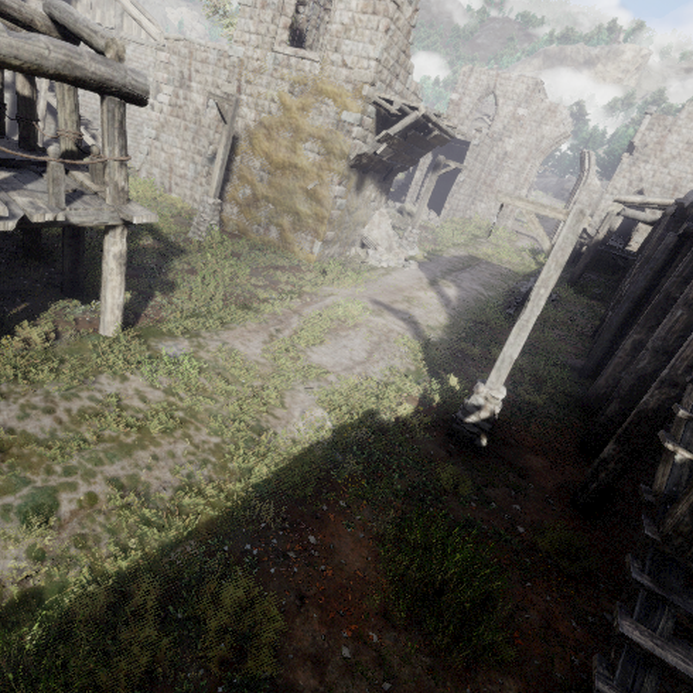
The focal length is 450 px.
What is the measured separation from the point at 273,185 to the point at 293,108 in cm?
286

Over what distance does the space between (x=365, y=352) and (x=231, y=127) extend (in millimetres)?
10029

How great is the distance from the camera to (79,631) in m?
4.15

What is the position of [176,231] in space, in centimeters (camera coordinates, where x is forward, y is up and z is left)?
(1755, 470, 697)

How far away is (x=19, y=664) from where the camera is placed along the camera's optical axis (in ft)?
12.4

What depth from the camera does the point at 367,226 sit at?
2047 cm

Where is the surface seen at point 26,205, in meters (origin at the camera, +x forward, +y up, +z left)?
(6.61, 2.23, 5.09)

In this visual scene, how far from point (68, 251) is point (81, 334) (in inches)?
90.9

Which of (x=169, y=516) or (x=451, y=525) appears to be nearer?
(x=169, y=516)

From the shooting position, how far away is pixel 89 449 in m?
6.00

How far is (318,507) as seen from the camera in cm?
662

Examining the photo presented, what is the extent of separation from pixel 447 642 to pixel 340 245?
15500 millimetres

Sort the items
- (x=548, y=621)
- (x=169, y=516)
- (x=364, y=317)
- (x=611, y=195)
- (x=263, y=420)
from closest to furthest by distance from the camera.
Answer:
1. (x=169, y=516)
2. (x=548, y=621)
3. (x=263, y=420)
4. (x=364, y=317)
5. (x=611, y=195)

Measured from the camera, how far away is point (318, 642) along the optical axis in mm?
4995

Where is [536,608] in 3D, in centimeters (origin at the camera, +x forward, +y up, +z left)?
(636, -338, -242)

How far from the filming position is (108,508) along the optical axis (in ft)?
17.4

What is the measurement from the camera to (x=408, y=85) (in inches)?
692

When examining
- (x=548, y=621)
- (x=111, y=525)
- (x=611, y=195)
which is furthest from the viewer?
(x=611, y=195)

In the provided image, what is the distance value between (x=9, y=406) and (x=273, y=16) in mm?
15964

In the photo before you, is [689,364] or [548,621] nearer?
[548,621]

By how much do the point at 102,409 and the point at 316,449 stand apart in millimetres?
3460

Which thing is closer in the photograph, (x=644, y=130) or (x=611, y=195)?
(x=611, y=195)

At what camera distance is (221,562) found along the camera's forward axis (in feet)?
16.9
